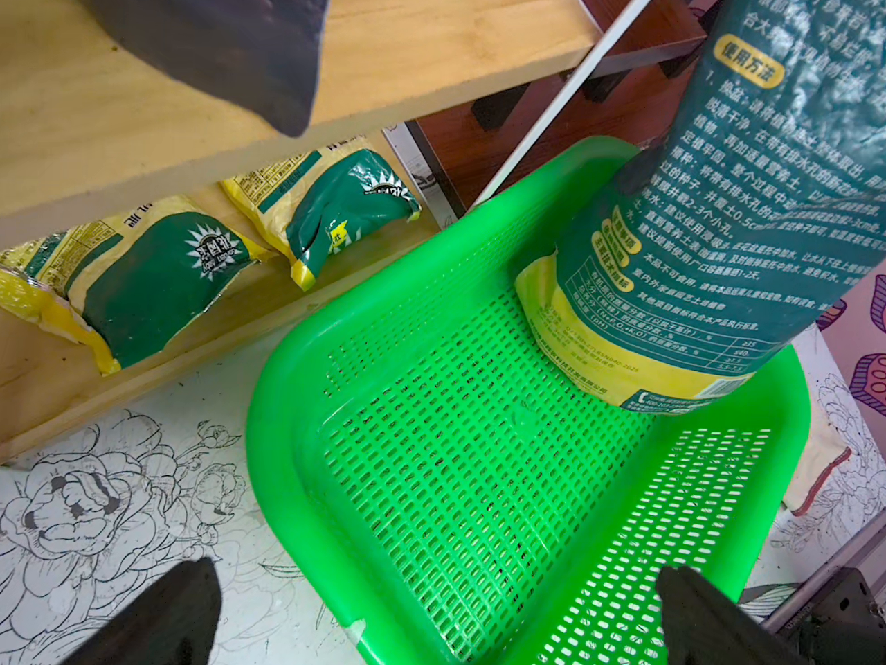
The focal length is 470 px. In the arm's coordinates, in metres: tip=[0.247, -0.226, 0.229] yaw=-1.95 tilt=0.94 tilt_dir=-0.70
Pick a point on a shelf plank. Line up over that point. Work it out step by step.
Shelf plank: pixel (37, 133)
Where the gripper would land: (326, 563)
Offset right in the image: about -0.092 m
Offset up in the image: about 0.088 m
Image right, in the arm's axes = (cos(yaw), sin(yaw)) = (cos(-1.95), sin(-1.95)) = (-0.370, -0.929)
Image up, in the arm's axes = (-sin(yaw), cos(yaw)) = (0.929, -0.370)
Move = offset right * image right + offset up * image up = -0.092 * (-0.370, -0.929) + 0.088 * (0.929, -0.370) = (0.116, 0.053) m
New position = tip + move = (0.247, -0.226) + (0.116, 0.053) = (0.363, -0.173) m
Length of the move = sqrt(0.116^2 + 0.053^2) = 0.128 m
Lined up before moving (within 0.02 m)? 0.128 >= 0.02, so no
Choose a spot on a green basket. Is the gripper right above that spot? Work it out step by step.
Green basket: pixel (480, 508)
Where the gripper would land: (326, 563)
Offset right in the image: about 0.123 m
Offset up in the image: about 0.026 m
Image right, in the arm's axes = (cos(yaw), sin(yaw)) = (cos(-1.95), sin(-1.95)) = (-0.370, -0.929)
Image up, in the arm's axes = (-sin(yaw), cos(yaw)) = (0.929, -0.370)
Move = offset right * image right + offset up * image up = 0.123 * (-0.370, -0.929) + 0.026 * (0.929, -0.370) = (-0.021, -0.124) m
New position = tip + move = (0.247, -0.226) + (-0.021, -0.124) = (0.226, -0.350) m
Length of the move = sqrt((-0.021)^2 + (-0.124)^2) = 0.126 m
Lined up (within 0.02 m)? 0.126 >= 0.02, so no
